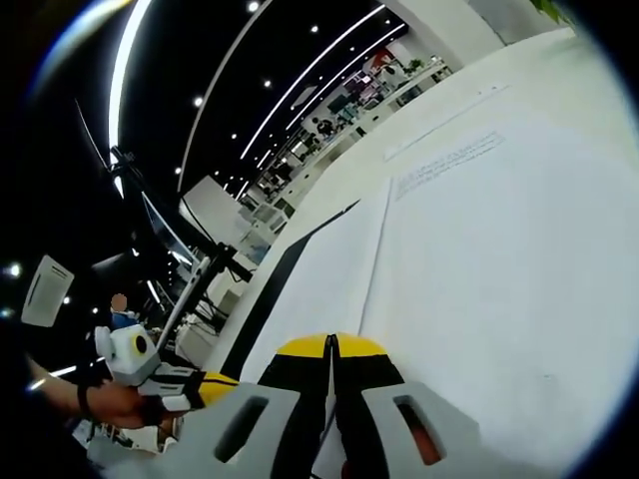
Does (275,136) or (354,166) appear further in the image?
(275,136)

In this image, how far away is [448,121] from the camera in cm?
26.1

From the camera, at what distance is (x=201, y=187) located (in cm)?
418.8

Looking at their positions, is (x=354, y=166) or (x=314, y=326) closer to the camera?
(x=314, y=326)

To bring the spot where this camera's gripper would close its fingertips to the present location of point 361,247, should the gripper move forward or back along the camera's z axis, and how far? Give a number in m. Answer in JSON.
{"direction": "forward", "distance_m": 0.074}

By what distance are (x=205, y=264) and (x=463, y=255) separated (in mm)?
486

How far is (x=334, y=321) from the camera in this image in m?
0.150

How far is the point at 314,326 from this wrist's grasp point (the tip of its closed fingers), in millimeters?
47

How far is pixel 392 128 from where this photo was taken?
21.22 inches

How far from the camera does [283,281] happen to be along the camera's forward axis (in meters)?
0.336

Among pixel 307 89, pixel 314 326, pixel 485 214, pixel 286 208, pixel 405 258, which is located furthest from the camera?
pixel 307 89

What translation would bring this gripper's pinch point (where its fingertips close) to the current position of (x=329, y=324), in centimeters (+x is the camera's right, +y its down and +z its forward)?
(-0.2, 0.0, 2.8)

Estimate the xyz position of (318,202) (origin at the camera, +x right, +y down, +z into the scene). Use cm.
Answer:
(-2.5, -11.7, 57.2)

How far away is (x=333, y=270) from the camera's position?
0.704ft

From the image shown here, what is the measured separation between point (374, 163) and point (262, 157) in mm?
5726

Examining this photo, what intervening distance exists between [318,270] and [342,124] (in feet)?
17.546

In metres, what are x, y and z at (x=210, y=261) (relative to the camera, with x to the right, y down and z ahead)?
(-0.281, 0.042, 0.451)

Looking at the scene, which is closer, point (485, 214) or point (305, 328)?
point (485, 214)

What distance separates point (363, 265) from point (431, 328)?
0.304 feet

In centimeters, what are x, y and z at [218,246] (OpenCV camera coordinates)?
(-33.5, 0.8, 58.9)

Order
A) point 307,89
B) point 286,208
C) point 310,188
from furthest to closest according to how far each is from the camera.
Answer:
1. point 307,89
2. point 286,208
3. point 310,188

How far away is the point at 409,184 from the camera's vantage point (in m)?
0.204

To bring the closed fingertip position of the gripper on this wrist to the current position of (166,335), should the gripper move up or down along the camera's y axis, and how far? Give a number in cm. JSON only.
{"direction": "down", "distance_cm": 14.1}

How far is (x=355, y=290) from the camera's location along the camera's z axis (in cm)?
15.9

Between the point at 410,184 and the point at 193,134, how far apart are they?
147.13 inches

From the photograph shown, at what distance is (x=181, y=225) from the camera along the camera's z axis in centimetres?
48.6

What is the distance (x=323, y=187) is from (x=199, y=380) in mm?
627
